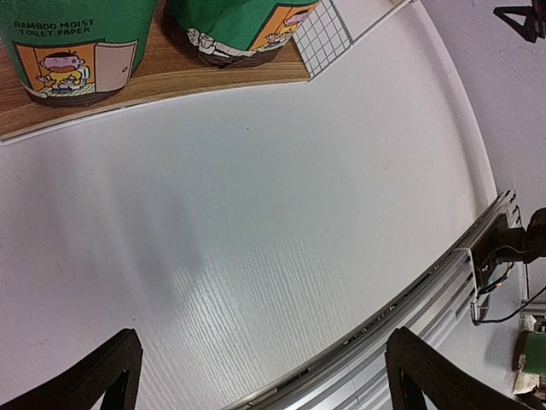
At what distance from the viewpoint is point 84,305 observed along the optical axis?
0.17 metres

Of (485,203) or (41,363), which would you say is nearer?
(41,363)

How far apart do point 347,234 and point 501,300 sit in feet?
1.57

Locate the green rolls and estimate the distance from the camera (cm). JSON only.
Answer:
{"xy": [72, 43], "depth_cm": 11.3}

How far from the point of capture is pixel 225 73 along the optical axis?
23.8 cm

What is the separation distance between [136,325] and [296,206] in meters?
0.17

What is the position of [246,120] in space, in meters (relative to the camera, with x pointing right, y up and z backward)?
(-0.017, 0.071, -0.253)

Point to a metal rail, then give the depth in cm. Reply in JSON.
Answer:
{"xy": [409, 299], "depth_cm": 31.1}

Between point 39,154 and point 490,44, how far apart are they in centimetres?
77.7

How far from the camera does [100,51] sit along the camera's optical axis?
13.1 centimetres

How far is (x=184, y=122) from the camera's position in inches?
8.98

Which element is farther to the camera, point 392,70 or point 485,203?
point 485,203

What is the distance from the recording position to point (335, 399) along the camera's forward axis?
0.785 feet

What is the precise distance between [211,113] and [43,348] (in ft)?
0.77

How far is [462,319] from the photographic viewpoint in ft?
1.17

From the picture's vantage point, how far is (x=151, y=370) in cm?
18.6

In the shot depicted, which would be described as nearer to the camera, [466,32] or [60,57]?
[60,57]

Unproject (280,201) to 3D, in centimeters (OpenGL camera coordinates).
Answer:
(1.3, -0.1, -25.6)

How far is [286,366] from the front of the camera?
0.771 ft
